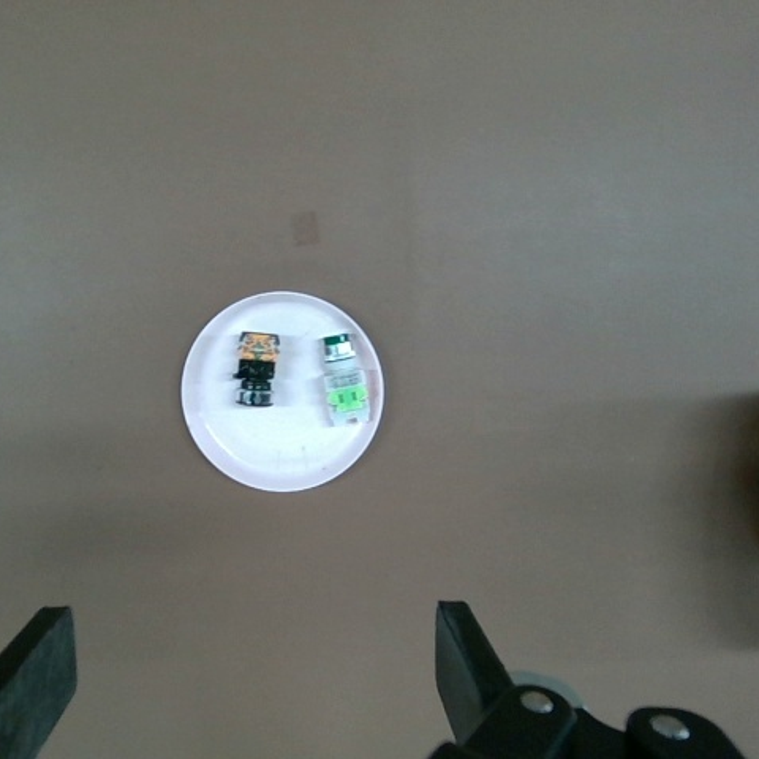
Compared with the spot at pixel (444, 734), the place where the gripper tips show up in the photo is higher.
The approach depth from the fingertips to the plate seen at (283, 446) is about 418 millimetres.
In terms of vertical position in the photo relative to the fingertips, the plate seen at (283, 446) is further up.
